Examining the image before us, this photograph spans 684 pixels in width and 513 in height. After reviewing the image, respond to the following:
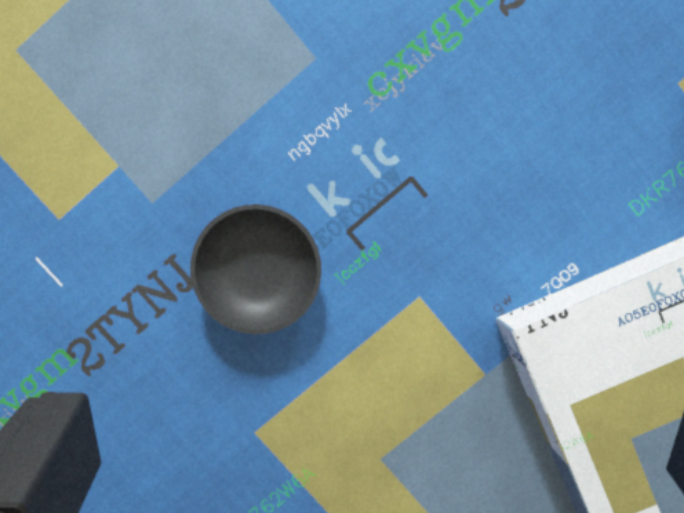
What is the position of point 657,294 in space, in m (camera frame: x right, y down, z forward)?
(0.195, 0.024, 0.383)

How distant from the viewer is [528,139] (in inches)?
15.73

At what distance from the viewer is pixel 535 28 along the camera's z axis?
1.280 ft

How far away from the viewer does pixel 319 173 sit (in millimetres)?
394

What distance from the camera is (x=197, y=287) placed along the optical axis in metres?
0.375

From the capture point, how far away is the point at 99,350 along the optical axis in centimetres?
40.1

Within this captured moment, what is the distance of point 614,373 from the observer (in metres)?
0.389

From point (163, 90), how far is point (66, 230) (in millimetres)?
113

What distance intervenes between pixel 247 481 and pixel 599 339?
10.00 inches

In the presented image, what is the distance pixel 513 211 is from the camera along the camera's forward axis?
40.6 cm

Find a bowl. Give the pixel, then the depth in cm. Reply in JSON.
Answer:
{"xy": [255, 269], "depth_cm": 39.6}

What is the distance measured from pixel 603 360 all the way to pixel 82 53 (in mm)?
384

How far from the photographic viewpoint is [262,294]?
39.9cm

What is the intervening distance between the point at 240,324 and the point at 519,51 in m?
0.250

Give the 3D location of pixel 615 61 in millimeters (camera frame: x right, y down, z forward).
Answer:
(176, -126, 396)

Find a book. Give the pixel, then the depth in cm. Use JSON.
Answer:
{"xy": [632, 393], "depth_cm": 39.1}
